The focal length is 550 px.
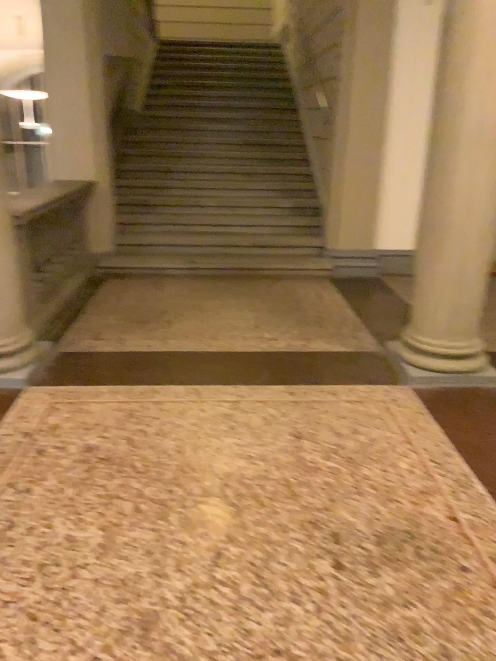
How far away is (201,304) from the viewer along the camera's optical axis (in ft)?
14.7

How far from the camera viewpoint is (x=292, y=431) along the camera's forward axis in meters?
2.67

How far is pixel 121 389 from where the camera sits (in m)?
3.02

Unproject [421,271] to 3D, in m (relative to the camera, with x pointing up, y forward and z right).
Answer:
(0.30, 3.19, 1.01)

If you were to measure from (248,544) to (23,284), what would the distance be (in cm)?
284

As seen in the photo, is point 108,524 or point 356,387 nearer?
point 108,524

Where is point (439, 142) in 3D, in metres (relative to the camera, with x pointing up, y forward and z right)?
(0.98, 2.98, 1.04)

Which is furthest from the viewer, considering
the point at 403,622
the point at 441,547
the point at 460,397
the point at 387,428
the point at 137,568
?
the point at 460,397

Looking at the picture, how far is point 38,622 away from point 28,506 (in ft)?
1.84

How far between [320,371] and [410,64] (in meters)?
1.75

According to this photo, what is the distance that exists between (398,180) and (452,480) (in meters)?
1.69

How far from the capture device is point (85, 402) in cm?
287

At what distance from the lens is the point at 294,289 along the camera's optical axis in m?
4.90

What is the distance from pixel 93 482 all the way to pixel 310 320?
7.53 feet

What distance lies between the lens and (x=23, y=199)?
4.23 metres

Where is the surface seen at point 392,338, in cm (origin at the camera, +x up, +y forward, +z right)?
(-10, 373, 99)

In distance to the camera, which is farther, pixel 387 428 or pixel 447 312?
pixel 447 312

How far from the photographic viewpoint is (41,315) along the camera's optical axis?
376cm

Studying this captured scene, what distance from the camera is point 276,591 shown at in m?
1.75

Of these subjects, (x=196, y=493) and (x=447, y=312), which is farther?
(x=447, y=312)

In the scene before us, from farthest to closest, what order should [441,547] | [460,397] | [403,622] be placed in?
[460,397] > [441,547] > [403,622]

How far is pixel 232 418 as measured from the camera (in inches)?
109

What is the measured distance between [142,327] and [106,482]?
1.82 m
